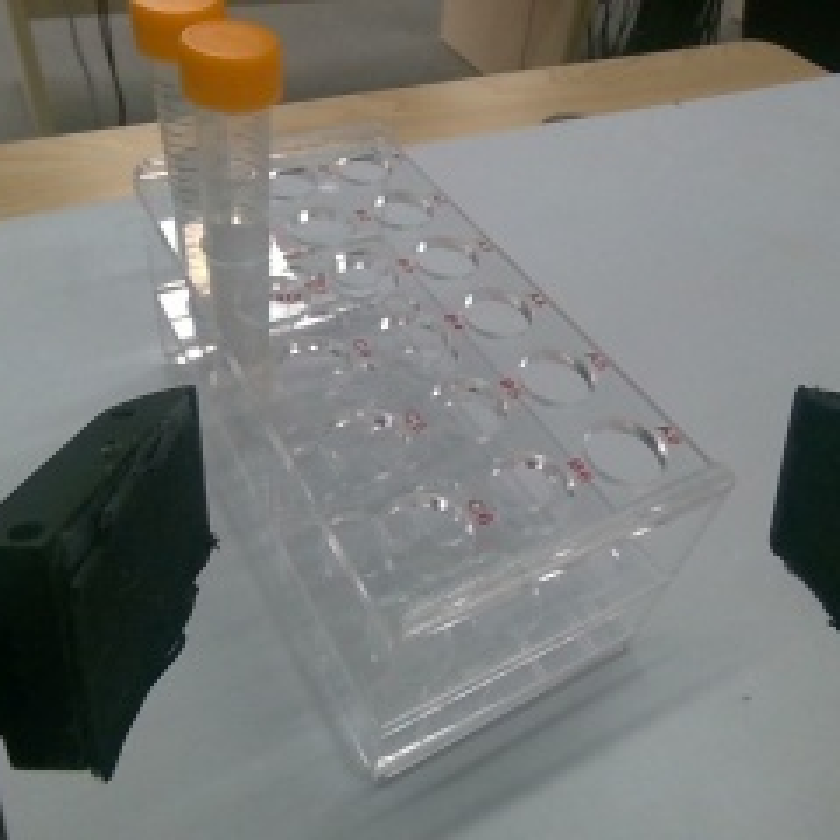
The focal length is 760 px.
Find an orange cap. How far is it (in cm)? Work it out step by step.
Location: (229, 47)
Edges: (180, 64), (281, 64)
Span in the image = 281 - 180 = 101 px
True span ≈ 2.0 cm
Depth = focal length · true span / span in the image = 760 · 2.0 / 101 = 15.0 cm
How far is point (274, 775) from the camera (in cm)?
17.4
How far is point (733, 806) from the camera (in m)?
0.18
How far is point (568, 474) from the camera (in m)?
0.15
